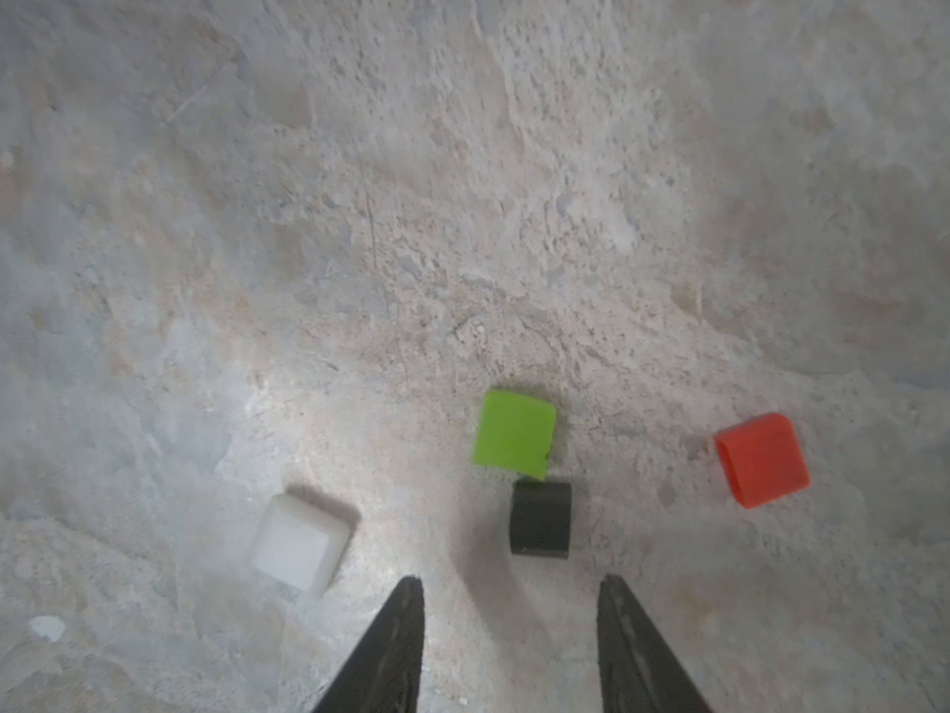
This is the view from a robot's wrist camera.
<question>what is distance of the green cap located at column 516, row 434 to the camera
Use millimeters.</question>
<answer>Maybe 104 millimeters.</answer>
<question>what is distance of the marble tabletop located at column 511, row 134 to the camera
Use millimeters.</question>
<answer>Maybe 111 millimeters.</answer>
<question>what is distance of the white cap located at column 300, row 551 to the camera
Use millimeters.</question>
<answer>Maybe 113 millimeters.</answer>
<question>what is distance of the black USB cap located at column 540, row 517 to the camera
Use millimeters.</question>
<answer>Maybe 105 millimeters.</answer>
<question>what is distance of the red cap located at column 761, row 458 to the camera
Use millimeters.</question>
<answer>Maybe 105 millimeters.</answer>
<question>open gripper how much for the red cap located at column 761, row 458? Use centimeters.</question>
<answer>It's about 1.8 centimeters across.</answer>
